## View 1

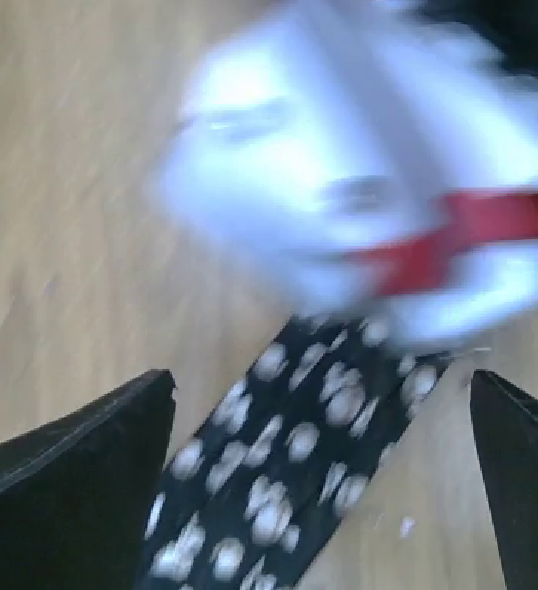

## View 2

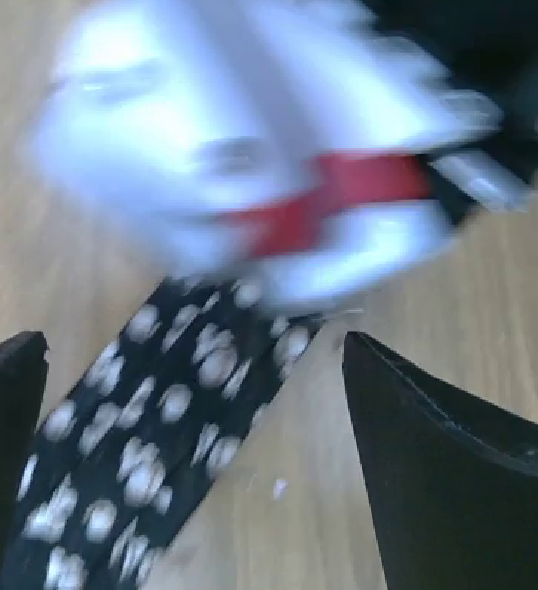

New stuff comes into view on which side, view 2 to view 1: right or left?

left

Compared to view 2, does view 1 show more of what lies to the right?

no

